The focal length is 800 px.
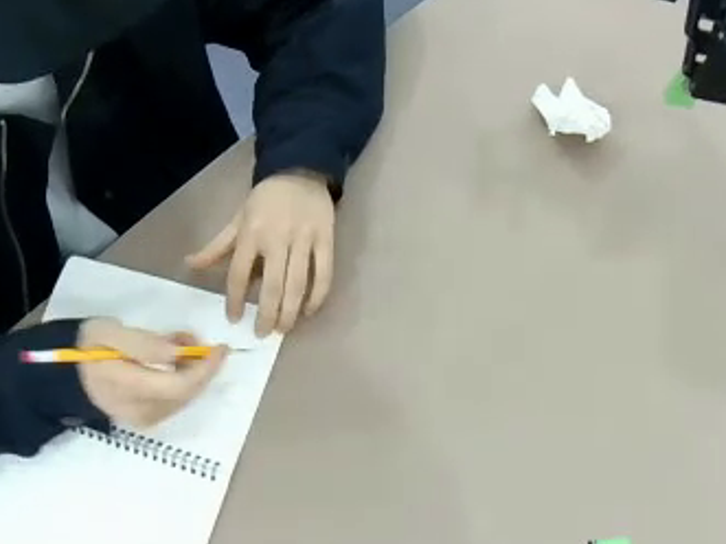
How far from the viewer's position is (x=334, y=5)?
2.283 feet

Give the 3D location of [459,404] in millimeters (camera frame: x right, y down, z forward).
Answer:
(76, 102, 609)

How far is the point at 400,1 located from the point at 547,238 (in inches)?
57.70

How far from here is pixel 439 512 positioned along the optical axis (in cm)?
57.6

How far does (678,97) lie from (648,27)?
30.5 cm

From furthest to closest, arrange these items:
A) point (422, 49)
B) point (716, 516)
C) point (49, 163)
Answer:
point (422, 49), point (49, 163), point (716, 516)

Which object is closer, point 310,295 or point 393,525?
point 393,525

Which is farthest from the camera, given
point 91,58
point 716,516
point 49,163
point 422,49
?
point 422,49

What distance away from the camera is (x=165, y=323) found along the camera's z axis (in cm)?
64.5

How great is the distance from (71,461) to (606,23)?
2.145 feet

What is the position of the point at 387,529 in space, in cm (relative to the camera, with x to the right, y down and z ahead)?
(2.0, 19.1, 57.2)

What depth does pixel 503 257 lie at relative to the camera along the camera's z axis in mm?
659

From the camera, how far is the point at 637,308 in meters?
0.64

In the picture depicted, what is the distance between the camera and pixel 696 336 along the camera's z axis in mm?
623

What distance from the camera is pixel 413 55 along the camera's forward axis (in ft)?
2.46

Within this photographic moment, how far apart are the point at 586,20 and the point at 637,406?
0.40m

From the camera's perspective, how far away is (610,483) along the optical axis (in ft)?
1.90

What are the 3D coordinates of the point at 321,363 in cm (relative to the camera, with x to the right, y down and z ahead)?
(-3.3, 7.2, 62.8)

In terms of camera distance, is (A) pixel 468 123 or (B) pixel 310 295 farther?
(A) pixel 468 123

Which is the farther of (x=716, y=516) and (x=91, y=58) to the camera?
(x=91, y=58)

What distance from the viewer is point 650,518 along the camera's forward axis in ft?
1.85

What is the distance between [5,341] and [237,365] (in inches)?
7.37

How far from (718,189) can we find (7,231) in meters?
0.64
